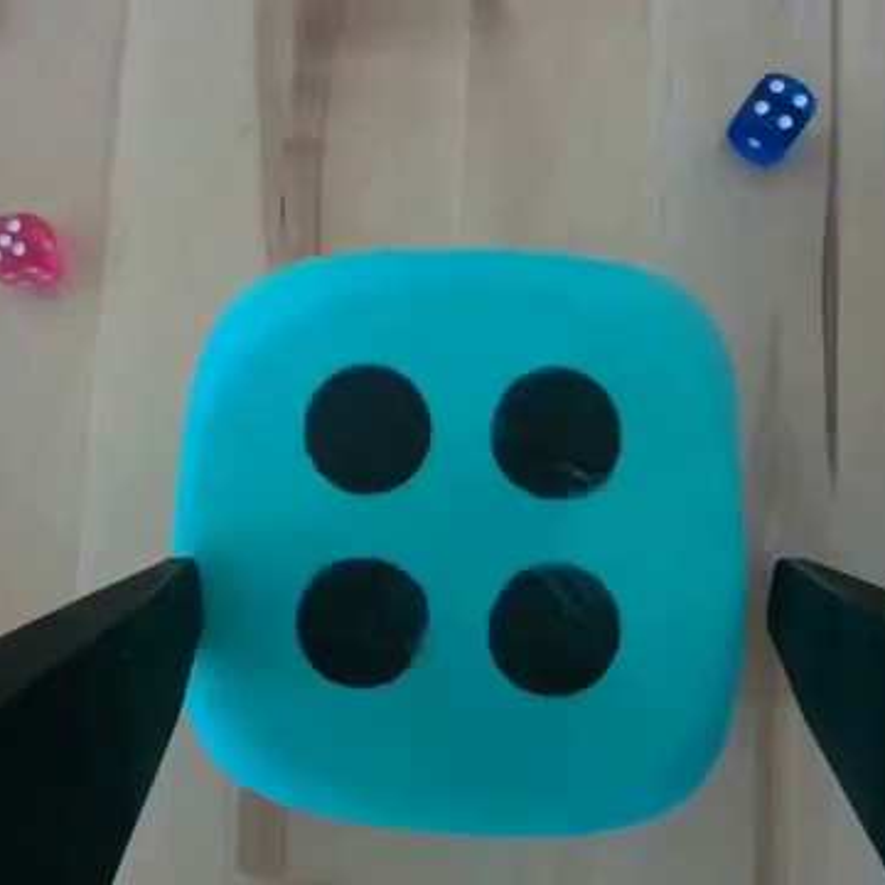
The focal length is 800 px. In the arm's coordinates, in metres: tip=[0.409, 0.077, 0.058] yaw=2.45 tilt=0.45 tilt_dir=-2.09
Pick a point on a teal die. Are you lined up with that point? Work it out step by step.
Teal die: at (468, 532)
Where the gripper would land: (490, 588)
Offset right in the image ≈ -0.004 m
Offset up in the image ≈ 0.007 m
Image right, in the arm's axes = (cos(yaw), sin(yaw)) = (cos(2.45), sin(2.45)) = (-0.770, 0.638)
Image up, in the arm's axes = (-sin(yaw), cos(yaw)) = (-0.638, -0.770)
Move = offset right × image right + offset up × image up = -0.004 × (-0.770, 0.638) + 0.007 × (-0.638, -0.770) = (-0.001, -0.008) m
Goal = tip + move = (0.409, 0.077) + (-0.001, -0.008) = (0.408, 0.069) m
Length of the move = √((-0.001)² + (-0.008)²) = 0.008 m
Lined up (within 0.02 m)? 0.008 < 0.02, so yes
